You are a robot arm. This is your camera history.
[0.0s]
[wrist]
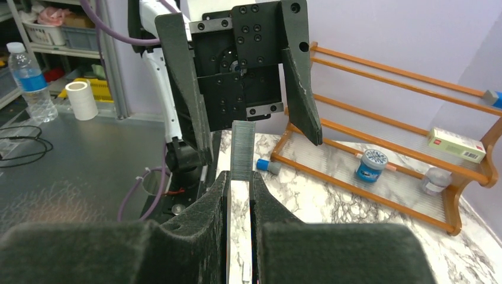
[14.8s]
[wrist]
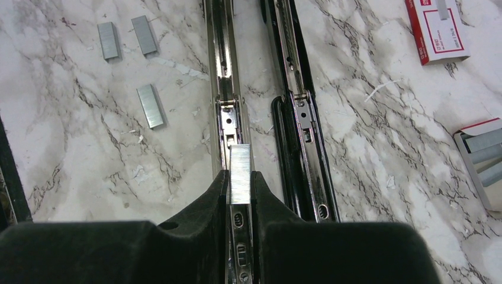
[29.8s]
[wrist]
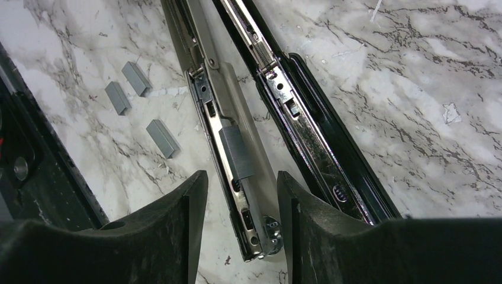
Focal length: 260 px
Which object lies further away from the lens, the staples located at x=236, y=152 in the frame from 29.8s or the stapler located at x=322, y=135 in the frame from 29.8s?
The staples
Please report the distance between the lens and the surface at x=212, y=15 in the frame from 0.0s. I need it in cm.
21.5 centimeters
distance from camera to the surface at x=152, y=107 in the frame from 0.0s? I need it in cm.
83.5 centimeters
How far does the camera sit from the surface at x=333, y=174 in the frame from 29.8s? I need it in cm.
14.2 centimeters
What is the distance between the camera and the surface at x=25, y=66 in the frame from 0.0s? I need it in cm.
67.7 centimeters
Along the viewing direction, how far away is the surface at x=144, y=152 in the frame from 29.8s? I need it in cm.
24.3 centimeters
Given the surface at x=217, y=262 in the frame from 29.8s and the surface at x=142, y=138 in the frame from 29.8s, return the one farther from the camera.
The surface at x=142, y=138 in the frame from 29.8s
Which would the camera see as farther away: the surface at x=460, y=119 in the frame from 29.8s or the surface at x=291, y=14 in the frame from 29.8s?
The surface at x=291, y=14 in the frame from 29.8s
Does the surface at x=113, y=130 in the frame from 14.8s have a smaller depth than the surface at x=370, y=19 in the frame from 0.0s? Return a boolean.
True
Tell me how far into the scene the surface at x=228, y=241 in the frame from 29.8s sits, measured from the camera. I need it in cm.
20.6 centimeters
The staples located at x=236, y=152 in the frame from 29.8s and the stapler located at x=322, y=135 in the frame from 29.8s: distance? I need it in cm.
5.6 centimeters
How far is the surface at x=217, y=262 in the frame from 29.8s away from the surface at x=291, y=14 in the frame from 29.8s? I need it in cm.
20.0 centimeters
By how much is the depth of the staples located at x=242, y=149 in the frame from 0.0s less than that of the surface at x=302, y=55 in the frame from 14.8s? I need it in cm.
6.3 centimeters
